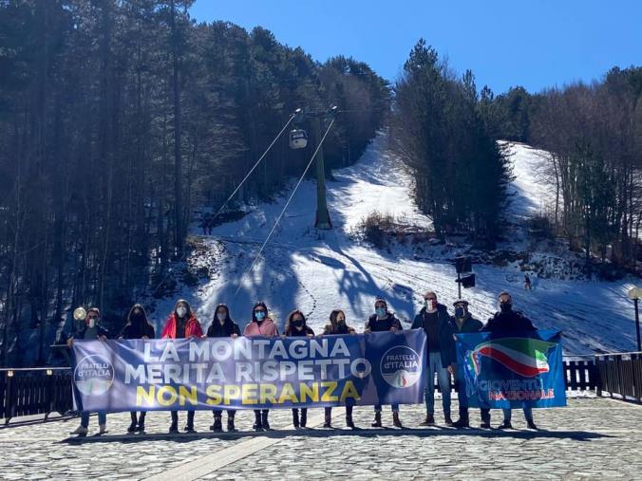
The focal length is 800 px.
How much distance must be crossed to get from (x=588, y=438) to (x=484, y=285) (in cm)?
3201

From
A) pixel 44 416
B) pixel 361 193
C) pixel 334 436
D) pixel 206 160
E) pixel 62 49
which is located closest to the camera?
pixel 334 436

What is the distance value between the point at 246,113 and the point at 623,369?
5665 centimetres

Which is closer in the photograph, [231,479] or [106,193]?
[231,479]

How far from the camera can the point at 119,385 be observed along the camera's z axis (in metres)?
12.9

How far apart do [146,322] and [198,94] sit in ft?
121

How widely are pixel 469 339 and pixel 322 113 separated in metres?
30.4

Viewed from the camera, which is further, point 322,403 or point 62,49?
point 62,49

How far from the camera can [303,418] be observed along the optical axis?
12703mm

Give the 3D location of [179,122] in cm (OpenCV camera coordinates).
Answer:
(-787, -653, 4450)

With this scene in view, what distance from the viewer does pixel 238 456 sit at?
9297 millimetres

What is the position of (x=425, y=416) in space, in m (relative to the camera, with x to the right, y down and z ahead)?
(1.82, 3.06, 13.93)

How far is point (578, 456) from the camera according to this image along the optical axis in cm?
872

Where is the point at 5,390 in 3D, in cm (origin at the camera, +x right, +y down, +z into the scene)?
(-659, 313, 1675)

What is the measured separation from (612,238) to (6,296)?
3344cm

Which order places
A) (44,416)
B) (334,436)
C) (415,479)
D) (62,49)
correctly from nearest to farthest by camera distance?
(415,479) < (334,436) < (44,416) < (62,49)

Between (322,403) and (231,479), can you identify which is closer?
(231,479)

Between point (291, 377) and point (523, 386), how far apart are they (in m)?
3.65

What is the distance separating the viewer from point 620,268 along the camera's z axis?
47188mm

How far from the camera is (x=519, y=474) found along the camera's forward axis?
7535 millimetres

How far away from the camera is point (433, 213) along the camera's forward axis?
167ft

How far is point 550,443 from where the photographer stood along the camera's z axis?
10.0 metres

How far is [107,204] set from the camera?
1449 inches
